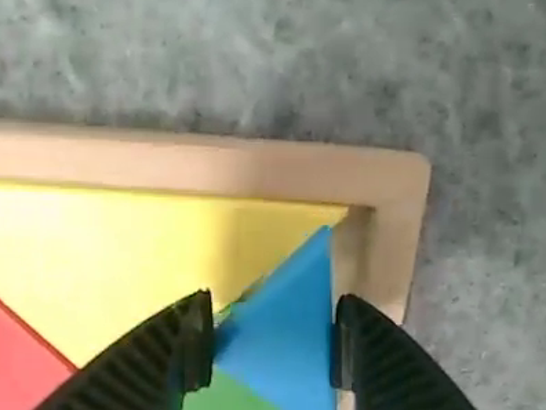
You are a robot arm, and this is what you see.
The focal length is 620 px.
Range to the square wooden tray at (141,147)?
(a) 0.082 metres
(b) 0.122 metres
b
Camera distance of the blue triangle at (291,359)?
(a) 0.082 metres
(b) 0.117 metres
b
Give the depth of pixel (350,22) relative to the camera.
(a) 0.121 metres
(b) 0.183 metres
a
If you measured straight from the square wooden tray at (141,147) to the yellow triangle at (99,247) with a ruler, what would you get?
(a) 0.024 metres
(b) 0.051 metres
(c) 0.106 metres
a
Distance of the yellow triangle at (99,247) from camera < 0.07 metres?
(a) No
(b) Yes
a
